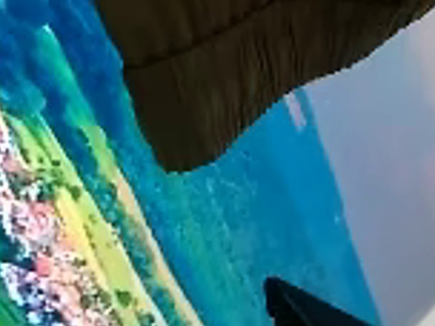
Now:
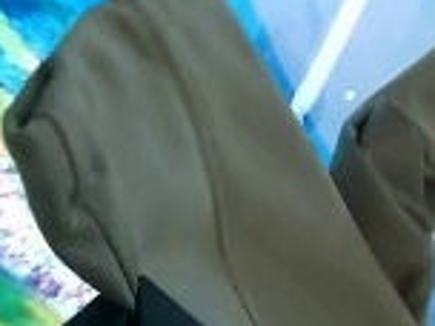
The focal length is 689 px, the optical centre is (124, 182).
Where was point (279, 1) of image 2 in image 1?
[328, 141]
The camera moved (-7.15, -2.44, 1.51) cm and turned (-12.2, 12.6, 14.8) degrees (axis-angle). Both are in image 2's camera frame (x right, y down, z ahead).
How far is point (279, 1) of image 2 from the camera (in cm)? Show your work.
Match in image 1: (328, 141)
Lens distortion: small
Without the rotation = (328, 141) rotated by (12.2, -12.6, -14.8) degrees = (141, -37)
Shift in x = 141 - 279 = -138 px
Pixels from centre = 141 - 124 = 17 px
Depth = (focal length * move right - pixels from centre * move ahead) / shift = (689 * (-7.15) - 17 * 1.51) / (-138) = (-4926.35 - 25.67) / (-138) = -4952.02 / (-138) = 35.9 cm
